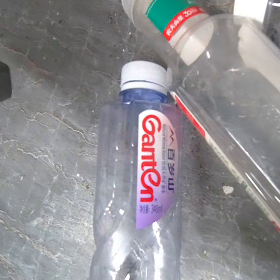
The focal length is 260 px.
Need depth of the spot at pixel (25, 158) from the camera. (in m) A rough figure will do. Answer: 0.25 metres.
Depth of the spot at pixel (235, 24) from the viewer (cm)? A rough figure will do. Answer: 14 centimetres.
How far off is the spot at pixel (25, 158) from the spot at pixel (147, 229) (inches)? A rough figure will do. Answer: 6 inches.
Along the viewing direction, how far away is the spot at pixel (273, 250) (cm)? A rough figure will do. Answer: 16 centimetres.
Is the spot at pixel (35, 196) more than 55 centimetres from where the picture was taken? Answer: No.
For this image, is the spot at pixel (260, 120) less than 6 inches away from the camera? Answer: Yes.
